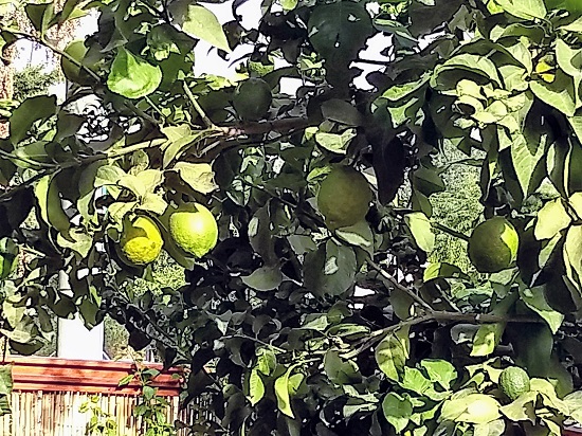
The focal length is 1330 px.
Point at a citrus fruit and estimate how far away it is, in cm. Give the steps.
Position in the image: (344, 197)
Edge pixels: (339, 228), (348, 166)
Size in pixels = sqrt((348 - 339)^2 + (228 - 166)^2) = 63 px
Real size: about 8.2 cm
Depth = focal length * real size / size in pixels = 1330 * 8.2 / 63 = 173.1 cm
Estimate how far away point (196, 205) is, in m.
1.741
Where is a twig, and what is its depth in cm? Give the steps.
Position in the image: (441, 320)
Edge pixels: (342, 356), (543, 320)
Size in pixels = sqrt((543 - 342)^2 + (356 - 320)^2) = 204 px
Real size: about 29.1 cm
Depth = focal length * real size / size in pixels = 1330 * 29.1 / 204 = 189.7 cm
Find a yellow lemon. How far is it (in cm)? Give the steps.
Position in the image: (493, 246)
Edge pixels: (480, 271), (506, 219)
Size in pixels = sqrt((506 - 480)^2 + (271 - 219)^2) = 58 px
Real size: about 7.3 cm
Depth = focal length * real size / size in pixels = 1330 * 7.3 / 58 = 167.4 cm
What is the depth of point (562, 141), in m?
1.488
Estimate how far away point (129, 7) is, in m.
1.723
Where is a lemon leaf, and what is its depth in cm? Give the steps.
Position in the image: (132, 75)
Edge pixels: (111, 69), (159, 84)
Size in pixels = sqrt((159 - 111)^2 + (84 - 69)^2) = 50 px
Real size: about 6.3 cm
Depth = focal length * real size / size in pixels = 1330 * 6.3 / 50 = 167.6 cm
